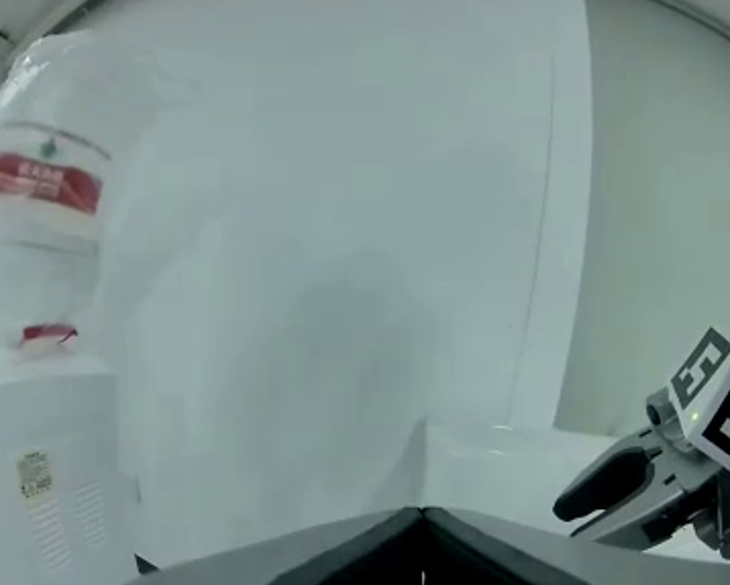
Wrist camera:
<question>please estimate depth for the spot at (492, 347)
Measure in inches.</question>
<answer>21.5 inches</answer>
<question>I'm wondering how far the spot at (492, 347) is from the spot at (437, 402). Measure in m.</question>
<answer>0.153 metres</answer>
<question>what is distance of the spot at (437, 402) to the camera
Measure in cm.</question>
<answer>55.7 centimetres</answer>
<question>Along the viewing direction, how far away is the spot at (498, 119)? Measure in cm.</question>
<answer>62.0 centimetres</answer>
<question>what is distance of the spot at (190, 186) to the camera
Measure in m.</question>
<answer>0.801 metres</answer>
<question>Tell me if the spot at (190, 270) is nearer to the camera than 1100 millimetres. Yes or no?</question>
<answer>yes</answer>
